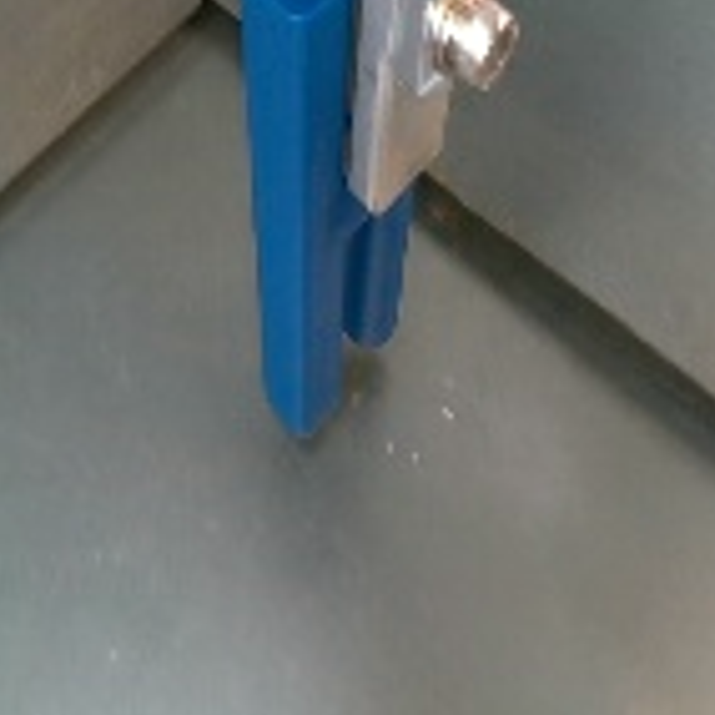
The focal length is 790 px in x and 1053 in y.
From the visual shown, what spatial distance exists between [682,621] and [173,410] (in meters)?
0.132

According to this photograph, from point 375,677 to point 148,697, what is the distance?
5.2 cm

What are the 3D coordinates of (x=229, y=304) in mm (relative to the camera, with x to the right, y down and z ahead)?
(-37, -11, 225)

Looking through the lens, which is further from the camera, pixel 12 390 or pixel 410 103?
pixel 12 390

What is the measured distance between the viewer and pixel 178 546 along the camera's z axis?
195 millimetres

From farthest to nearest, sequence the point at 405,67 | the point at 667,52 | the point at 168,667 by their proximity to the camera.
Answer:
the point at 667,52 > the point at 168,667 > the point at 405,67

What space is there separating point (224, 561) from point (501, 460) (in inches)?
2.88

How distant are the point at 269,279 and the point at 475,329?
0.269 feet

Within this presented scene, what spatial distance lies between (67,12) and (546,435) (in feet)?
0.560

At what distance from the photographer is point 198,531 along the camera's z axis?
0.647 ft

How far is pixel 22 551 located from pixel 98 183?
91mm

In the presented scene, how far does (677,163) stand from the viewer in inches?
8.12

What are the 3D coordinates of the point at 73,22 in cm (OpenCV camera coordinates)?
(-8.9, -7.9, 23.6)

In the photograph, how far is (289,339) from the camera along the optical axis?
0.169 m

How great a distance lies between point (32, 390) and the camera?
0.211 m

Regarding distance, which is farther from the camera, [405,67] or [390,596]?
[390,596]

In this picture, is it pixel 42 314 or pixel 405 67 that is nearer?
pixel 405 67

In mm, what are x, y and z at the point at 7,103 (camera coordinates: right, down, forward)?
(-105, -57, 226)

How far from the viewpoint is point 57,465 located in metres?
0.202

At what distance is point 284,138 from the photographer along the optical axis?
0.134 m

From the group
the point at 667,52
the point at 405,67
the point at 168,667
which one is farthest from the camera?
the point at 667,52

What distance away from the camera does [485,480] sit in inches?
8.15

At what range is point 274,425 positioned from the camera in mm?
210
